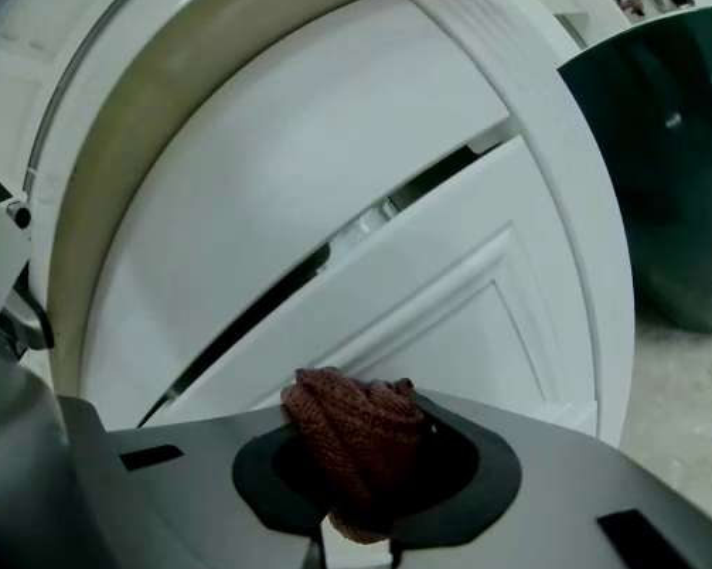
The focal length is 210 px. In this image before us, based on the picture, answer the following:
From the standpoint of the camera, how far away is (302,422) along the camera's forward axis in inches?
2.89

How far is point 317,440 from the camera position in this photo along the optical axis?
0.07 m

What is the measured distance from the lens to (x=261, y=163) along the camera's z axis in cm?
9.0

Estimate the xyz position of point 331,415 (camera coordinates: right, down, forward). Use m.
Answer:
(-0.010, 0.052, 0.077)

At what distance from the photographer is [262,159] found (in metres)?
0.09

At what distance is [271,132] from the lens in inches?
3.37

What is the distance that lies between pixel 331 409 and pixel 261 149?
0.12 metres

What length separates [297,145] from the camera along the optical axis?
0.09 metres

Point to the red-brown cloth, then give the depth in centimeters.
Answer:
[346,430], 7.3 centimeters

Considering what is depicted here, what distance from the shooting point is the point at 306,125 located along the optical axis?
8.4 centimetres

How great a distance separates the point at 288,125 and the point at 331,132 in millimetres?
21

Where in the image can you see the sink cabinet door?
(385,263)

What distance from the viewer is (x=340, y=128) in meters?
0.08

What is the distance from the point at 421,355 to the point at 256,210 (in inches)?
4.40

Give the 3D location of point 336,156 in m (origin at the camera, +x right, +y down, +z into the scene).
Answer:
(-0.010, -0.057, 0.088)
